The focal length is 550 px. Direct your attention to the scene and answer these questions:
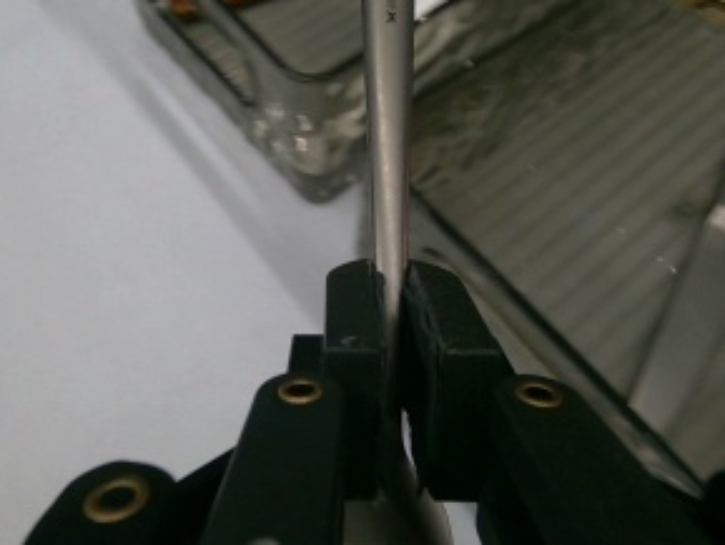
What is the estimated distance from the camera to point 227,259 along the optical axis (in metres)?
0.222

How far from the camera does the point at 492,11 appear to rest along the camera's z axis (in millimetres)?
209

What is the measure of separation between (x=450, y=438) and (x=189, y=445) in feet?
0.463

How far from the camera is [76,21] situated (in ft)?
0.908

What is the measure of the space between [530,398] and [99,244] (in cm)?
20.3

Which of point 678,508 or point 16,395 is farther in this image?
point 16,395

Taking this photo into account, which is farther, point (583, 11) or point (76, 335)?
point (583, 11)

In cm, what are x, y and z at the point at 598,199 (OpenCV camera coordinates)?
(10.3, -3.2, 24.4)

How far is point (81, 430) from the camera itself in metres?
0.192

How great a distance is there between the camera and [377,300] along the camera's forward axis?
9.3 centimetres

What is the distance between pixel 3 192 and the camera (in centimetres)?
23.2

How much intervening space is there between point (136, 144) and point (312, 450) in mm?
224

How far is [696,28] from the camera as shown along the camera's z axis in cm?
29.3

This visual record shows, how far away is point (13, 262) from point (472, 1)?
20.8 centimetres

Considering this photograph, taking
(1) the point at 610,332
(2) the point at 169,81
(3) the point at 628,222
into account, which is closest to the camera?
(1) the point at 610,332

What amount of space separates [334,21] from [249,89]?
10.0 centimetres

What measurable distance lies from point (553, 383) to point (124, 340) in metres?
0.177

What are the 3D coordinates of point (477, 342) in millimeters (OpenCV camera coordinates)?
(16, 10, 79)

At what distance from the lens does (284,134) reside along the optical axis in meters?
0.205

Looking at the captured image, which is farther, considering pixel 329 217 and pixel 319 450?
pixel 329 217

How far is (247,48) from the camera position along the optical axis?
18.2 cm

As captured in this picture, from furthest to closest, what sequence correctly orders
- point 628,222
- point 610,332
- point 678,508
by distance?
1. point 628,222
2. point 610,332
3. point 678,508

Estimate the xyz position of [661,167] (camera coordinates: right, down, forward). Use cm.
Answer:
(13.5, -4.8, 25.3)
